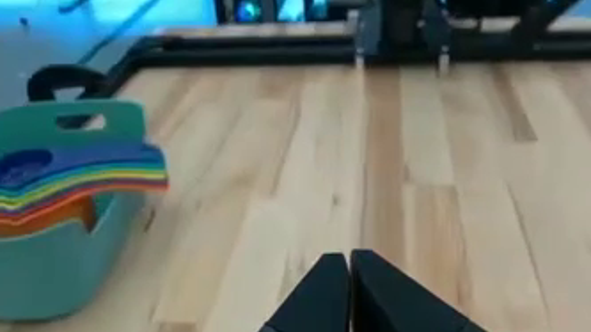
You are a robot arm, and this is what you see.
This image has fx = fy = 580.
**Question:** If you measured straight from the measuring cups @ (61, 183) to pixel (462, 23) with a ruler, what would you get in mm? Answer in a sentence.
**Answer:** That's roughly 606 mm.

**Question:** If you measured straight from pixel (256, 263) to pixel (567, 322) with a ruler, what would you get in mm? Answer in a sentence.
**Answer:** That's roughly 212 mm.

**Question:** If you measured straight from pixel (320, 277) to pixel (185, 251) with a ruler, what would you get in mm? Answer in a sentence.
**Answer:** That's roughly 368 mm.

